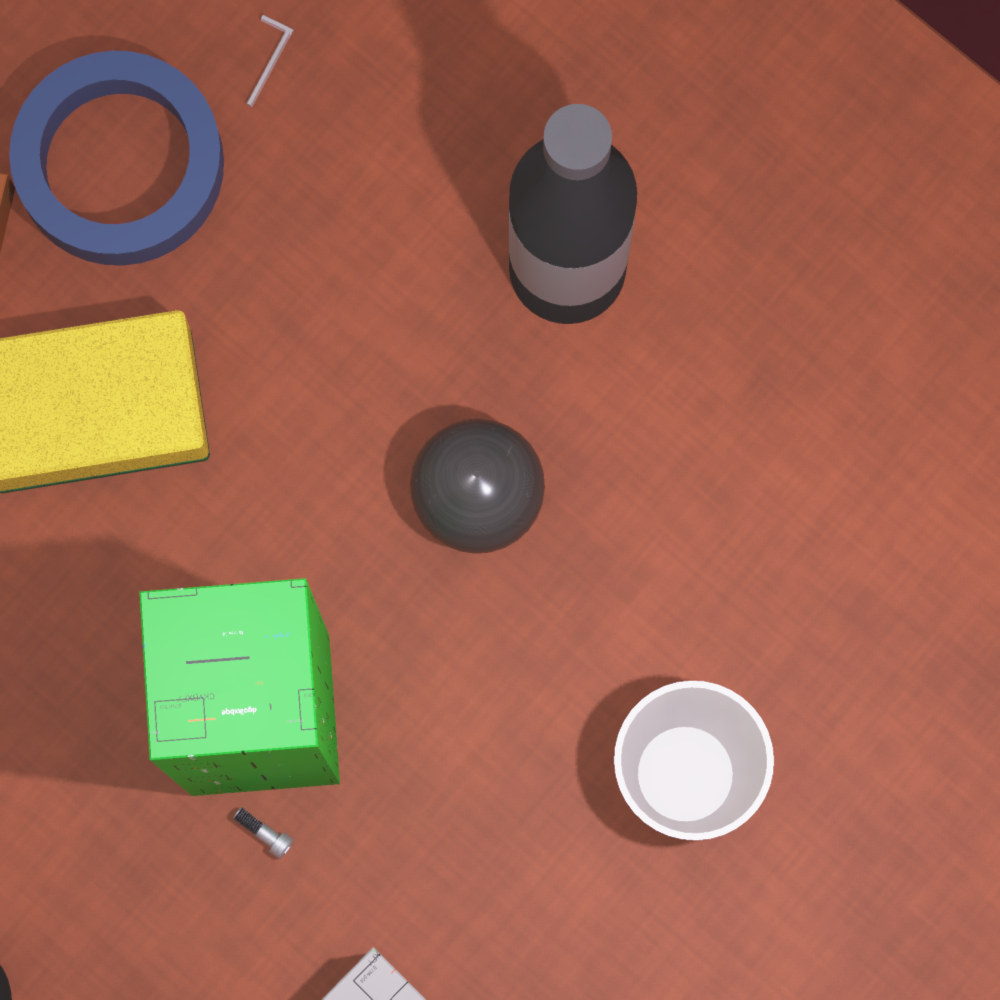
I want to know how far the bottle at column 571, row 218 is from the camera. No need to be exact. Around 5 feet
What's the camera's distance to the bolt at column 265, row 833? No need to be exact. Around 5 feet
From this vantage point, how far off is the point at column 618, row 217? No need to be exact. Around 5 feet
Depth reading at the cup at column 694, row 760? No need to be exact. Around 5 feet
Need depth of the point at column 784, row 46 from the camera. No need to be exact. Around 5 feet
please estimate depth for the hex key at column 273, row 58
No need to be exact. Around 5 feet
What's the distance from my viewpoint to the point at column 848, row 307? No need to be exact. Around 5 feet
